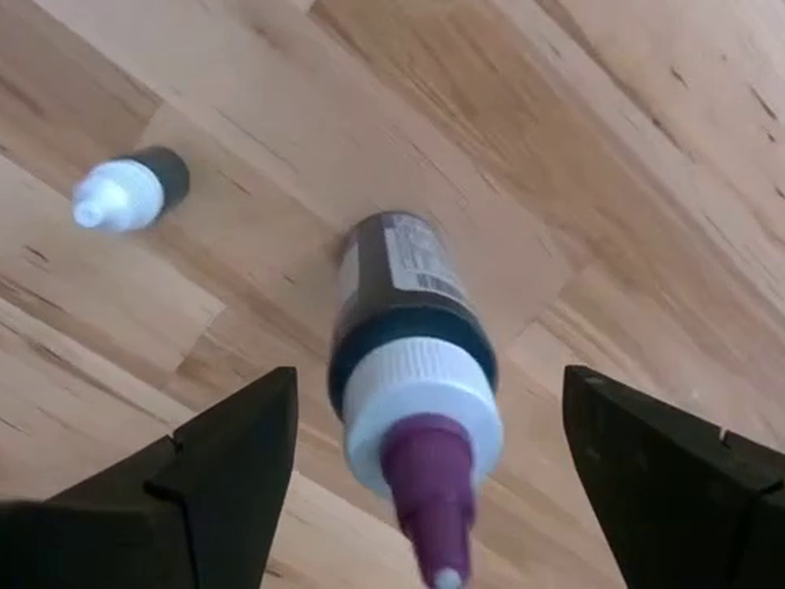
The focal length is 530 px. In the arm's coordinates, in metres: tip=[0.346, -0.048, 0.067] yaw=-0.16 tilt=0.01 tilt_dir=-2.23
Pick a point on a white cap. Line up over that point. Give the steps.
White cap: pixel (419, 377)
Spot straight below the gripper: (432, 386)
Gap right in the image ≈ -0.004 m
Gap up in the image ≈ 0.014 m
Image right, in the arm's axes = (cos(yaw), sin(yaw)) = (cos(-0.16), sin(-0.16)) = (0.987, -0.159)
Image up, in the arm's axes = (-sin(yaw), cos(yaw)) = (0.159, 0.987)
Move = gap right × image right + gap up × image up = -0.004 × (0.987, -0.159) + 0.014 × (0.159, 0.987) = (-0.002, 0.014) m
Target = tip + move = (0.346, -0.048) + (-0.002, 0.014) = (0.344, -0.034) m
Distance to move = √((-0.002)² + 0.014²) = 0.014 m
Already lined up (within 0.02 m)? 0.014 < 0.02, so yes
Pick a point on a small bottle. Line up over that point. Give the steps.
Small bottle: pixel (136, 185)
Spot straight below the gripper: (432, 386)
Gap right in the image ≈ -0.071 m
Gap up in the image ≈ 0.035 m
Image right, in the arm's axes = (cos(yaw), sin(yaw)) = (cos(-0.16), sin(-0.16)) = (0.987, -0.159)
Image up, in the arm's axes = (-sin(yaw), cos(yaw)) = (0.159, 0.987)
Move = gap right × image right + gap up × image up = -0.071 × (0.987, -0.159) + 0.035 × (0.159, 0.987) = (-0.065, 0.046) m
Target = tip + move = (0.346, -0.048) + (-0.065, 0.046) = (0.281, -0.002) m
Distance to move = √((-0.065)² + 0.046²) = 0.080 m
Already lined up (within 0.02 m)? 0.080 ≥ 0.02, so no
